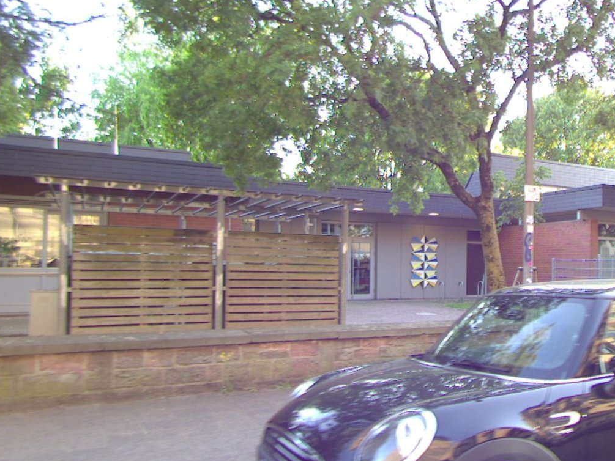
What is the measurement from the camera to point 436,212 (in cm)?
2286

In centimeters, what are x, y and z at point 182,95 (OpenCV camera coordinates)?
(-193, -207, 1027)

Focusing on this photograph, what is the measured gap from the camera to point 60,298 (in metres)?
9.28

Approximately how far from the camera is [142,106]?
3803cm

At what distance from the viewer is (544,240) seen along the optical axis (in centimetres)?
2030

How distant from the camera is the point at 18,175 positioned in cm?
1618

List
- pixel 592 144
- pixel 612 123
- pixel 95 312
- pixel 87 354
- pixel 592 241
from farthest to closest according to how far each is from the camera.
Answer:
pixel 592 144 > pixel 592 241 > pixel 612 123 > pixel 95 312 > pixel 87 354

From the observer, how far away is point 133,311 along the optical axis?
29.1ft

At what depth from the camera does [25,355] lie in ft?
20.1

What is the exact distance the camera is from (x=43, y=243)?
1636cm

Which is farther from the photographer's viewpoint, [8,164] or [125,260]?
[8,164]

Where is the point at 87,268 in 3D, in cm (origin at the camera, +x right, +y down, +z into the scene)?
(-286, 50, 870)

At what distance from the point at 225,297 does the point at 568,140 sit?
5919 centimetres

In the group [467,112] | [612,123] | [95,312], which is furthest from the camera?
[612,123]

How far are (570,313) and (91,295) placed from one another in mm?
7066

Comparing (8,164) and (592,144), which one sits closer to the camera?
(8,164)

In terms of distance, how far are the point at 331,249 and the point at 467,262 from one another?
1619cm

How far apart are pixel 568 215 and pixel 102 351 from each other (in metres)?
17.0

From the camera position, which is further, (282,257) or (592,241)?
(592,241)

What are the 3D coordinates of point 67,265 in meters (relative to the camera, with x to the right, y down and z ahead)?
(-3.11, 0.46, 8.72)

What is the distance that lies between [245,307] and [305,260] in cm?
125

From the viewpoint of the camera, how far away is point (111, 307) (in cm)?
879

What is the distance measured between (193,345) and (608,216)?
1686 cm
